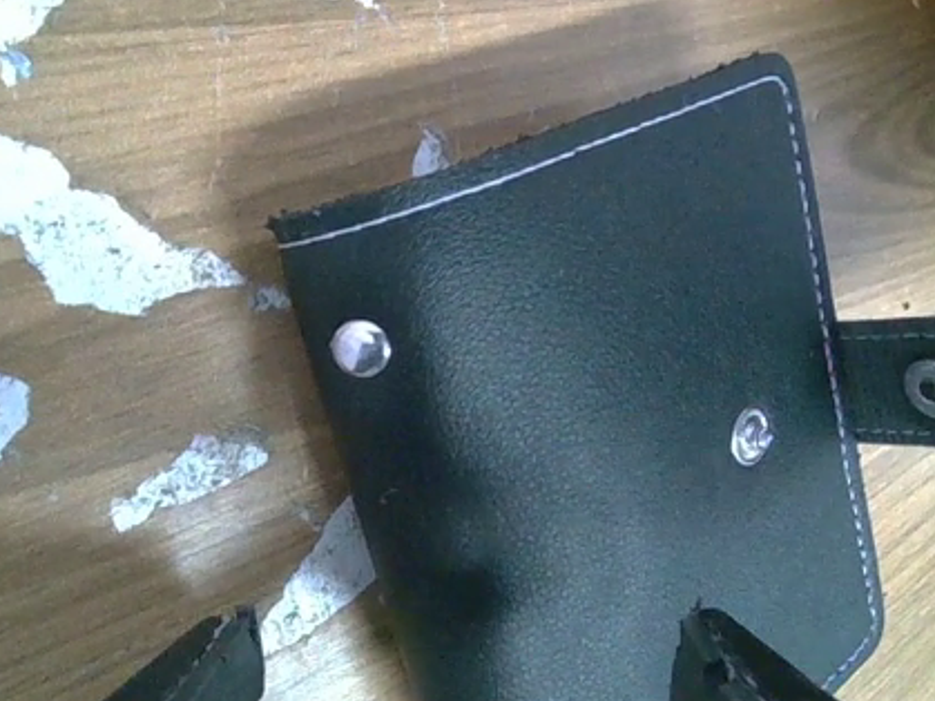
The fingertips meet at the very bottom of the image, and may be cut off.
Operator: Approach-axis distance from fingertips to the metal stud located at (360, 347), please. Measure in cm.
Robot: 1.9 cm.
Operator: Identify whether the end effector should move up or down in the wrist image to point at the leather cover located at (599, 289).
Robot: Up.
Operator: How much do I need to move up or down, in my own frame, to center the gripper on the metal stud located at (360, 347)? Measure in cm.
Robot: Up 3.0 cm.
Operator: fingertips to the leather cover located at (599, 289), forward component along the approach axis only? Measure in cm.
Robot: 3.4 cm.
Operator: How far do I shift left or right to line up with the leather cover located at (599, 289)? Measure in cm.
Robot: Right 1.7 cm.
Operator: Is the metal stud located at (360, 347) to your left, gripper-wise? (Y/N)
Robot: Y.
